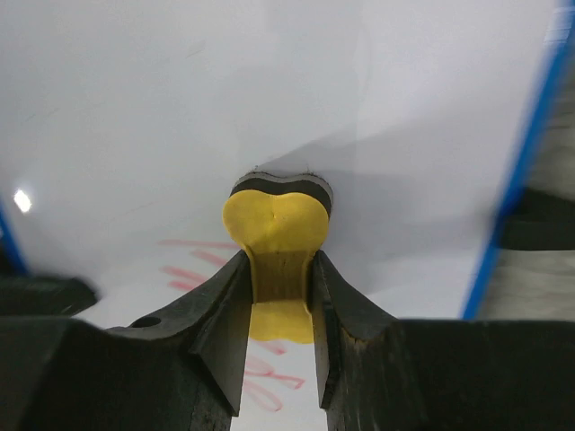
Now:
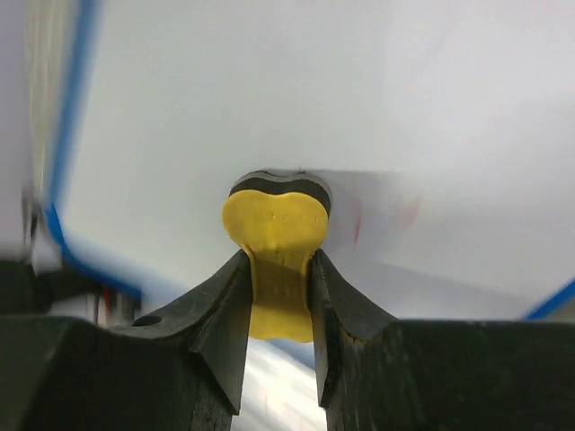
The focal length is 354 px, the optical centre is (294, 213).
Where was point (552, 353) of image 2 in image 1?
on the gripper
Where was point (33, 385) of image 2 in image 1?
on the gripper
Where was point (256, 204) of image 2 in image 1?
moved
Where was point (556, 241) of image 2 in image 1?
hidden
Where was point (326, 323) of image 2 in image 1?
on the gripper
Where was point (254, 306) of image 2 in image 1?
moved
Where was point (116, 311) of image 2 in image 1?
hidden
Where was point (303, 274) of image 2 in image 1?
moved
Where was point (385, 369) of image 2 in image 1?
on the gripper
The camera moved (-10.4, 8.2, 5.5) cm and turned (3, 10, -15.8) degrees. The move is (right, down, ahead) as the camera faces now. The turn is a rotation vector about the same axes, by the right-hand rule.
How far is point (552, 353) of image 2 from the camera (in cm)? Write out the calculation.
Same point in image 1: it moves with the camera, so can't triangulate
Depth ≈ 3.2 cm
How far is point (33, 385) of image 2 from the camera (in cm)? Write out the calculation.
Same point in image 1: it moves with the camera, so can't triangulate
Depth ≈ 3.1 cm
